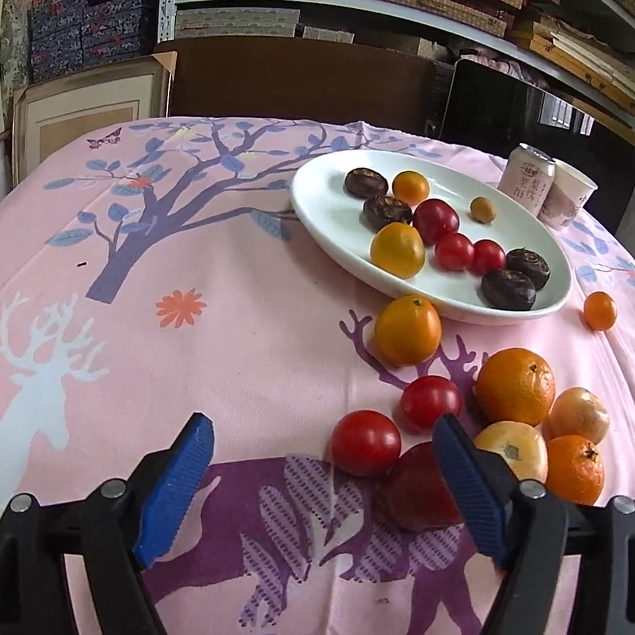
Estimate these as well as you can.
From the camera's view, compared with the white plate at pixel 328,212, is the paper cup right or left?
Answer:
Right.
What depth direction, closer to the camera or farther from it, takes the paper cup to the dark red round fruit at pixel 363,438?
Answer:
Closer.
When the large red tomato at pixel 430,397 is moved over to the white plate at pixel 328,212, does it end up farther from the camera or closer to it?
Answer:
Farther.
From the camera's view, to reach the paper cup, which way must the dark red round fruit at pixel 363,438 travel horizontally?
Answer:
Right.
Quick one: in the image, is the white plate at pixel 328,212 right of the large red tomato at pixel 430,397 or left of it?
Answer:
Left.
